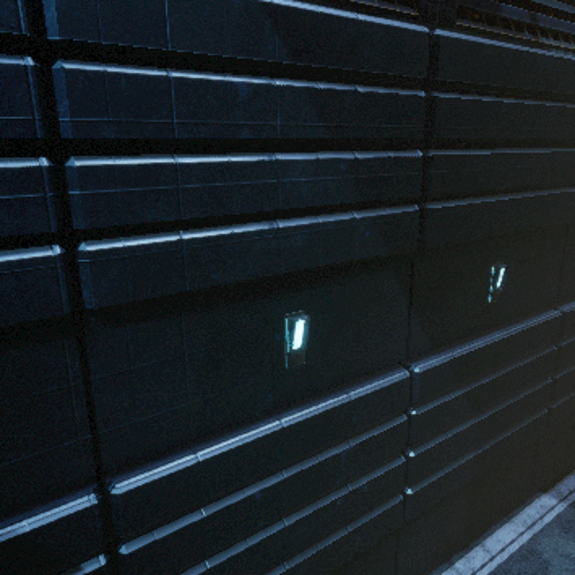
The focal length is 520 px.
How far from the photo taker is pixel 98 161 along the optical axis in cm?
579

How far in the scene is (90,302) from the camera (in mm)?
6030

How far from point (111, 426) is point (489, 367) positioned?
8.59 metres

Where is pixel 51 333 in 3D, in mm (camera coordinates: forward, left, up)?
(6005, 2711, -543)

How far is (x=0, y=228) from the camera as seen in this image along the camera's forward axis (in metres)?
5.32

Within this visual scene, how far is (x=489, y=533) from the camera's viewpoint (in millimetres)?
13808

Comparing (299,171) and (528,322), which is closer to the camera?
(299,171)

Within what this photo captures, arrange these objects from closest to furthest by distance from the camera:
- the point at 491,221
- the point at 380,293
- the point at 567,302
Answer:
1. the point at 380,293
2. the point at 491,221
3. the point at 567,302

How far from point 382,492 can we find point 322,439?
7.95 feet

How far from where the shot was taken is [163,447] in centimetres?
719

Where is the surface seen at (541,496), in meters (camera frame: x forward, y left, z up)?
(15.26, -7.65, -6.30)

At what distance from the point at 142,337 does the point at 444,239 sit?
5.93m

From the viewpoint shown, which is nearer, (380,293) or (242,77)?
(242,77)

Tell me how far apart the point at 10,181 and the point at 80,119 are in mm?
961

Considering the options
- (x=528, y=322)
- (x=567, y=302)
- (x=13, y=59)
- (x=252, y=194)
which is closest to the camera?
(x=13, y=59)

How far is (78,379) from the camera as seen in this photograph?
6.30m

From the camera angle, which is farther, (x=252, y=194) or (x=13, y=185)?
(x=252, y=194)

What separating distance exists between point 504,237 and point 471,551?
816cm

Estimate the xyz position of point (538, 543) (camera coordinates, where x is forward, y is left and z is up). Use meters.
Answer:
(13.41, -6.66, -6.80)

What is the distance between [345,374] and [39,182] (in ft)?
19.0

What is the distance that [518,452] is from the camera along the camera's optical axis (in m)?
14.1

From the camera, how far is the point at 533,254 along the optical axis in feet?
40.6

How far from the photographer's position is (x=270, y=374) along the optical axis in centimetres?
812
